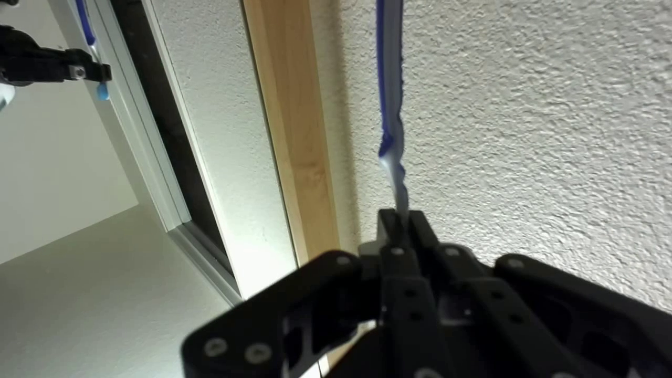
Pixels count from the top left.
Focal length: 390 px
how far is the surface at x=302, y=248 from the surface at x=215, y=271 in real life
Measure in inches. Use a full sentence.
Measured in 3D, the distance from the surface at x=215, y=271 to the surface at x=302, y=248 is 48.3 in.
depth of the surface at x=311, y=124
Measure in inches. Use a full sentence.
The surface at x=311, y=124 appears at a camera distance of 16.4 in.
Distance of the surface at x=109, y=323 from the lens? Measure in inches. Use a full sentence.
The camera is separated from the surface at x=109, y=323 by 61.0 in.
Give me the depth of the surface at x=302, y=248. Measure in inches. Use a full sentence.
In this image, the depth of the surface at x=302, y=248 is roughly 18.8 in.
